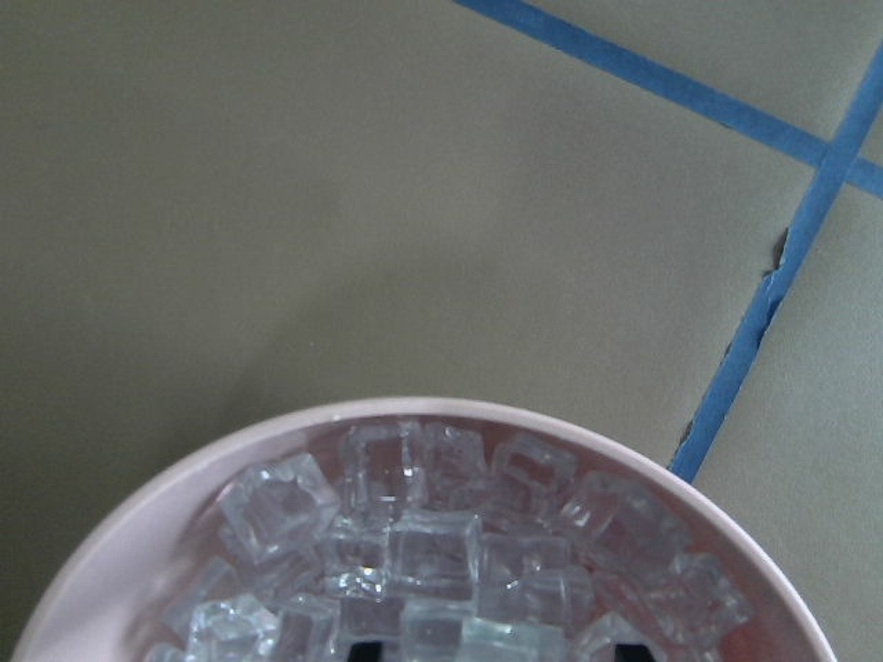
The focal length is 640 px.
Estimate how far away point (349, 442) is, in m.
0.185
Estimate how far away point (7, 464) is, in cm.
24.7
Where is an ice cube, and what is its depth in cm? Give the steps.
Pixel: (231, 630)
Endpoints: (191, 628), (278, 628)
Span in pixels = 278 - 191 = 87 px
Actual span: about 2.4 cm
Distance from the camera = focal length * actual span / span in pixels = 640 * 2.4 / 87 = 17.7 cm
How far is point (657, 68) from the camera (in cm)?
23.1
